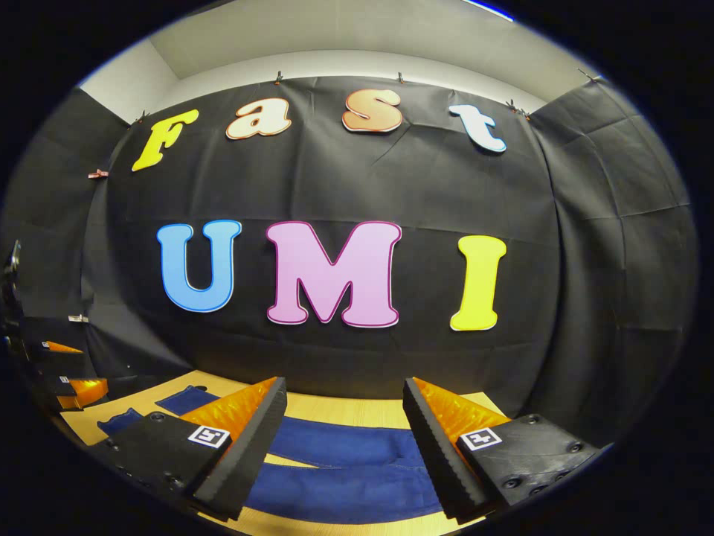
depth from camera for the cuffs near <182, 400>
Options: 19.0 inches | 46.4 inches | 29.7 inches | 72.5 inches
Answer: 19.0 inches
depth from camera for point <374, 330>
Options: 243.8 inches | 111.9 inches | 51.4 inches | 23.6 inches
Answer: 23.6 inches
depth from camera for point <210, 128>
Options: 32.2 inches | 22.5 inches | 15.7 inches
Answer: 22.5 inches
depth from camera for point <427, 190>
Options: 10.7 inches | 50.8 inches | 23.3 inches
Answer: 23.3 inches
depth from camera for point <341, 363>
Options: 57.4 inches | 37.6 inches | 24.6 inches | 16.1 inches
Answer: 24.6 inches
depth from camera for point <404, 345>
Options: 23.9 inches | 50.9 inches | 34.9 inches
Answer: 23.9 inches
